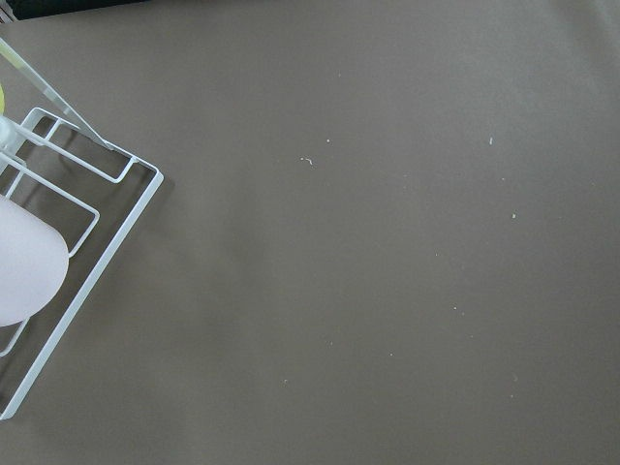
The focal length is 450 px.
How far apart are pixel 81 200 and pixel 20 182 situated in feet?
0.186

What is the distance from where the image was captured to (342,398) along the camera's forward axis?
1.150 ft

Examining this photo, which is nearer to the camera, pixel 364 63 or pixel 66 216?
pixel 66 216

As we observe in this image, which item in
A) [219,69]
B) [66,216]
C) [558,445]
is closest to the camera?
[558,445]

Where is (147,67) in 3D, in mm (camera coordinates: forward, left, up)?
(420, 152, 157)

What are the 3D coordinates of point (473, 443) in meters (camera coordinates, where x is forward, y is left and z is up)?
(0.344, -0.124, -0.159)

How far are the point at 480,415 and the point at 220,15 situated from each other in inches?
16.67

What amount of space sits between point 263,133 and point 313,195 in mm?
74

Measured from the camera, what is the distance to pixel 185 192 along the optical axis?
0.391 m

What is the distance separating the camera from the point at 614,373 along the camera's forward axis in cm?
35.7

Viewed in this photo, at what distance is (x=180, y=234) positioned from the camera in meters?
0.382

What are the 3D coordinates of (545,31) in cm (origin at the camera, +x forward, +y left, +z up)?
(43.5, -22.8, 19.7)

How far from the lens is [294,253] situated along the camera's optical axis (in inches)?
14.91

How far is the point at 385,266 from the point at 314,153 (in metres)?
0.118

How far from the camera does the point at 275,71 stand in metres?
0.421

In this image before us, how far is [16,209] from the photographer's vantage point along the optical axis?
26.4 cm

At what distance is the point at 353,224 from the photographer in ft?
1.264

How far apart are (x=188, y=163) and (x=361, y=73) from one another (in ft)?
0.592

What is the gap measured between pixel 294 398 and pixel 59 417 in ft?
0.595

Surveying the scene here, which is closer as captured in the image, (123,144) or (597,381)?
(597,381)

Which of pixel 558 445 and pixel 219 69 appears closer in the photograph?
pixel 558 445

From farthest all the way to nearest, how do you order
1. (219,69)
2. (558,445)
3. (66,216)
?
(219,69), (66,216), (558,445)

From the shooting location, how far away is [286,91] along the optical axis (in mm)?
416
